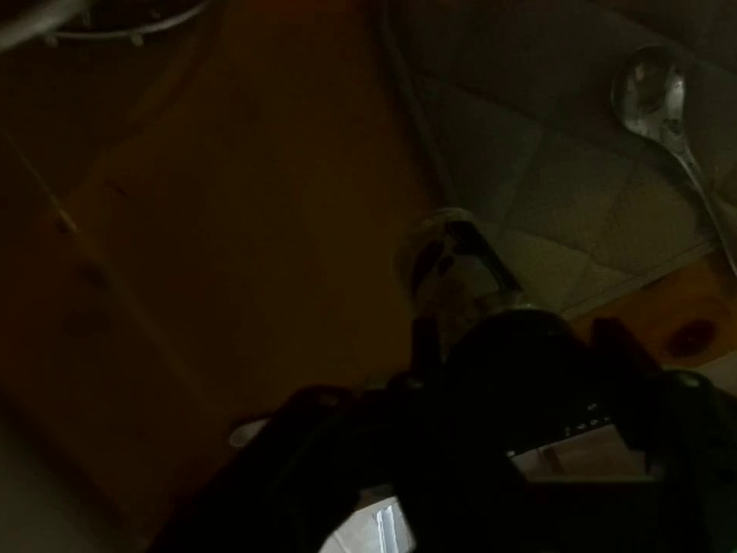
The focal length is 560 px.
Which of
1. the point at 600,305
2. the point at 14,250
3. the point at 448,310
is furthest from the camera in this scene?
the point at 600,305

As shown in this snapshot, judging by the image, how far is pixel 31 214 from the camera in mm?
269

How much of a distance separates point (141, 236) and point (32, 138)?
5.8 centimetres

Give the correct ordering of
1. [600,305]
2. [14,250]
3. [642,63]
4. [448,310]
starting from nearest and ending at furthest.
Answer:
[448,310] < [642,63] < [14,250] < [600,305]

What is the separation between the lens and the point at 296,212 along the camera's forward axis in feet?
0.904

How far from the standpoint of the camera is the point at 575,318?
306mm

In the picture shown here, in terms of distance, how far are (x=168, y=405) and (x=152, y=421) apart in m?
0.014

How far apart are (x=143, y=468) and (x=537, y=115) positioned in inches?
11.41

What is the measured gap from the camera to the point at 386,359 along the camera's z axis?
31.6 centimetres

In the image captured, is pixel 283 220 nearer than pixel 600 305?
Yes

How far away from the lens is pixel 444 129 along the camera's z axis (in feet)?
0.840

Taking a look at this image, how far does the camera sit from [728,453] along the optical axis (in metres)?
0.088

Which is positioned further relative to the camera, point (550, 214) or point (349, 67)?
point (550, 214)

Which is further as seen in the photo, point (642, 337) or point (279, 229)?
point (642, 337)

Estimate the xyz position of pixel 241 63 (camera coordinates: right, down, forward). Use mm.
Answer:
(-53, -91, 245)

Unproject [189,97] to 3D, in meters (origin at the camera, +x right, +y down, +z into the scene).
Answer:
(-0.077, -0.077, 0.250)

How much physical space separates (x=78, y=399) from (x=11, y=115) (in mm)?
147

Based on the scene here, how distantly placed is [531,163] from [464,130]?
1.48 inches

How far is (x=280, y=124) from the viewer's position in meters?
0.257

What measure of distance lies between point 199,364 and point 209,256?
64 millimetres

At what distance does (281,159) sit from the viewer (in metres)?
0.264

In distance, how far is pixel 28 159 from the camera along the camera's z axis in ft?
0.846

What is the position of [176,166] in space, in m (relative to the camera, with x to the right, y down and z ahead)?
(-0.086, -0.050, 0.263)
